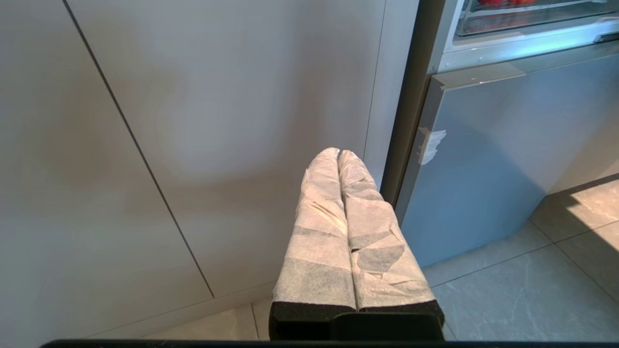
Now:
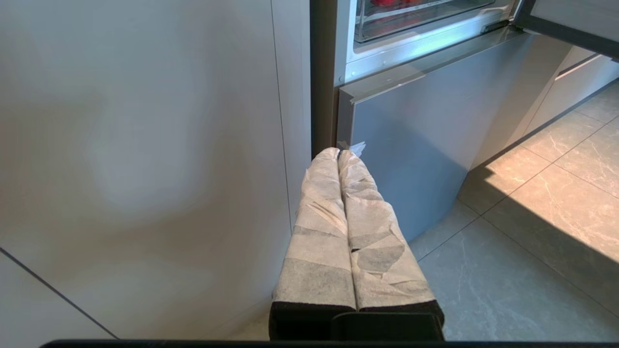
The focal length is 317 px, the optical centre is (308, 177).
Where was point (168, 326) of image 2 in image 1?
[234, 267]
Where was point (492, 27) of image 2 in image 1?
[609, 38]
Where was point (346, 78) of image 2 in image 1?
[440, 68]
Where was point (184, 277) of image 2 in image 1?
[258, 225]
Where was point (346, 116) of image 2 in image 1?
[433, 103]
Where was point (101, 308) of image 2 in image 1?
[192, 231]
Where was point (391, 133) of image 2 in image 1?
[474, 128]
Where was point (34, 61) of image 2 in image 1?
[205, 15]
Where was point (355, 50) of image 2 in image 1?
[454, 42]
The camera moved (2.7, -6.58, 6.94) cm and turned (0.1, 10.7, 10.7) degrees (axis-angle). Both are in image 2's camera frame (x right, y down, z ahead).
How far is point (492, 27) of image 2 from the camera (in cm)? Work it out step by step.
In image 1: (609, 38)
Lens distortion: small
With the camera's turn undone = (609, 38) rotated by (-0.1, -10.7, -10.7) degrees = (487, 15)
Shift in y = 15 - 27 = -12 px
Pixels from centre = 15 - 177 = -162 px
Depth = (focal length * move down - pixels from centre * move ahead) / shift = (317 * (-6.58) - (-162) * 6.94) / (-12) = (-2085.86 - (-1124.28)) / (-12) = -961.58 / (-12) = 80.1 cm
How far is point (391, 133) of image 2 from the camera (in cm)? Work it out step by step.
In image 1: (474, 128)
Lens distortion: small
With the camera's turn undone = (474, 128) rotated by (-0.1, -10.7, -10.7) degrees = (394, 109)
Shift in y = 109 - 133 = -24 px
Pixels from centre = 109 - 177 = -68 px
Depth = (focal length * move down - pixels from centre * move ahead) / shift = (317 * (-6.58) - (-68) * 6.94) / (-24) = (-2085.86 - (-471.92)) / (-24) = -1613.94 / (-24) = 67.2 cm
